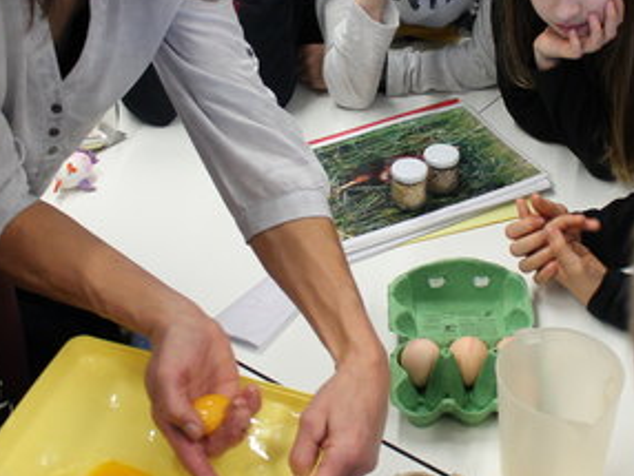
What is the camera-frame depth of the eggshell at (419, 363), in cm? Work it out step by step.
Edges: (432, 340), (412, 384)
Physical size across the view ≈ 5.5 cm
Size in the image = √((432 − 412)² + (384 − 340)²) = 48 px
Focal length ≈ 980 px
Depth = focal length × physical size / size in the image = 980 × 5.5 / 48 = 112.3 cm
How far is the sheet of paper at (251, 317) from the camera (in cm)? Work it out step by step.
Edges: (230, 339), (285, 294)
Physical size across the view ≈ 9.3 cm
Size in the image = √((285 − 230)² + (339 − 294)²) = 71 px
Depth = focal length × physical size / size in the image = 980 × 9.3 / 71 = 128.4 cm
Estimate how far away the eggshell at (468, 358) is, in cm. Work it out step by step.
Edges: (455, 340), (474, 385)
Physical size across the view ≈ 5.6 cm
Size in the image = √((474 − 455)² + (385 − 340)²) = 49 px
Depth = focal length × physical size / size in the image = 980 × 5.6 / 49 = 112.0 cm
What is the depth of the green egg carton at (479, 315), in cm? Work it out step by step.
Edges: (461, 257), (461, 424)
Physical size across the view ≈ 21.4 cm
Size in the image = 424 − 257 = 167 px
Depth = focal length × physical size / size in the image = 980 × 21.4 / 167 = 125.6 cm
